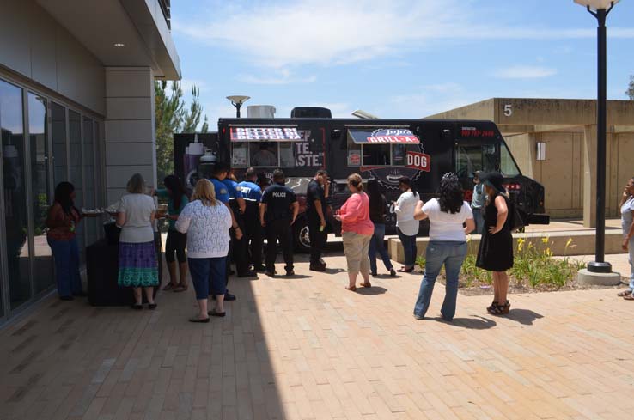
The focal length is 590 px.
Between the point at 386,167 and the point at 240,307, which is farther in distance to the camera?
the point at 386,167

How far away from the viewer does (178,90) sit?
76.2ft

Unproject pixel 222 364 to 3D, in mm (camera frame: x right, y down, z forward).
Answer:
(-846, 1391, 5344)

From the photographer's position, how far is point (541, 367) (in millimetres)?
5266

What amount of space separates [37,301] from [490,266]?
18.9ft

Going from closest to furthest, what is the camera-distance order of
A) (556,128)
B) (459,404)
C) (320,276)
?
(459,404), (320,276), (556,128)

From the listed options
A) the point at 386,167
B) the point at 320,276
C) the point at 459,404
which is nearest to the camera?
the point at 459,404

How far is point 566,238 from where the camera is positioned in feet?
37.4

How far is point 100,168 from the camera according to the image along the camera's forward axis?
11695 millimetres

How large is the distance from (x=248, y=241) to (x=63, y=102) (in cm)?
361

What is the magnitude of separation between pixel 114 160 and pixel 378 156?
17.6ft

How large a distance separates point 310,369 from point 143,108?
8402mm

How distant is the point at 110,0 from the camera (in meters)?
7.67

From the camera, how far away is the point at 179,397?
460 centimetres

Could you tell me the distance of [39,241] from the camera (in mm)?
7891

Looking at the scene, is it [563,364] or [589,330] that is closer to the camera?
[563,364]

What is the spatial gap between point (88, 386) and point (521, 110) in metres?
15.2

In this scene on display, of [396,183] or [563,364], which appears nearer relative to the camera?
[563,364]

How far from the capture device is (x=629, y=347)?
19.0 feet

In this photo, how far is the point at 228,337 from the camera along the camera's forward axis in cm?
619

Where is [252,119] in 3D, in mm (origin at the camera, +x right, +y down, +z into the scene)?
(-1276, -1774, 11688)

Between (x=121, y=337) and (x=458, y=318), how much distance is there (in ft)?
12.4

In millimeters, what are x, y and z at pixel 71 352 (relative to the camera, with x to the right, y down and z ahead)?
(-2373, 1380, 5750)
